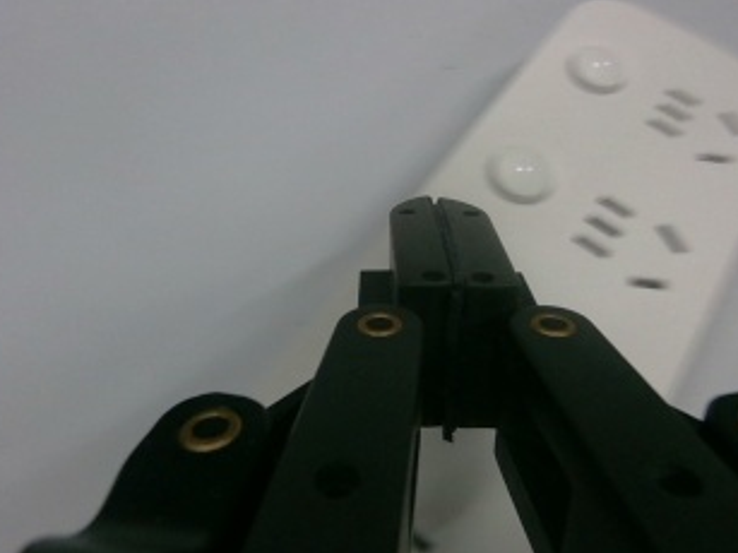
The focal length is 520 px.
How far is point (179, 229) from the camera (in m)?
0.15
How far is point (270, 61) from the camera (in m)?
0.18
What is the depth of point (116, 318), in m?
0.14
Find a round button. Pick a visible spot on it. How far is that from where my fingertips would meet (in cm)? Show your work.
Where the fingertips would meet: pixel (419, 246), depth ~ 10.8 cm
Round button: pixel (592, 66), depth ~ 13.9 cm
Forward = object depth - fingertip depth = 13.9 - 10.8 = 3.1 cm
Right of the fingertips ~ 4.8 cm
Down from the fingertips ~ -5.0 cm
Total distance = sqrt(forward**2 + right**2 + down**2) = sqrt(3.1**2 + 4.8**2 + (-5.0)**2) = 7.6 cm
